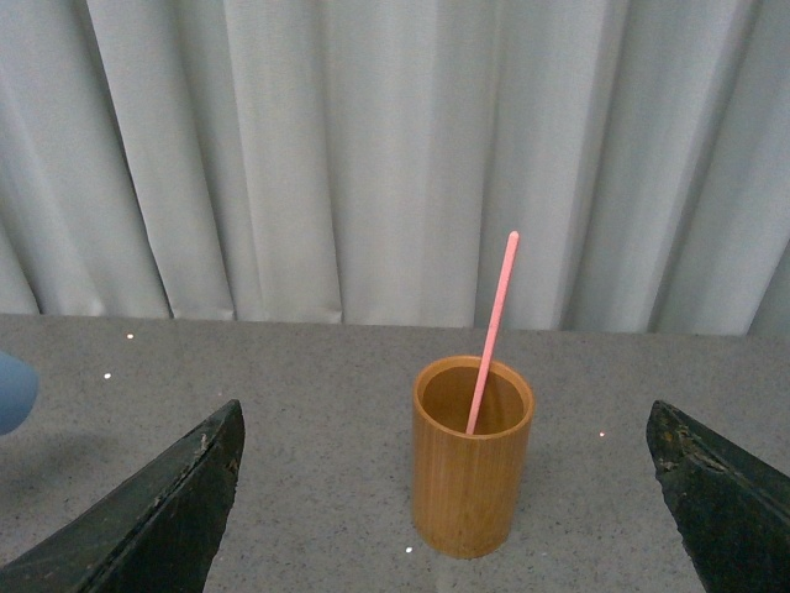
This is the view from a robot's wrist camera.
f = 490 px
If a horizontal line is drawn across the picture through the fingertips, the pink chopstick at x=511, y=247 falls above it.
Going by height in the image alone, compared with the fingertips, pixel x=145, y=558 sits lower.
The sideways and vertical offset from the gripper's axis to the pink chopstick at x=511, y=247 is 7cm to the right and 7cm down.
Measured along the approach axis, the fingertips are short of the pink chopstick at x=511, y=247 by 25cm.
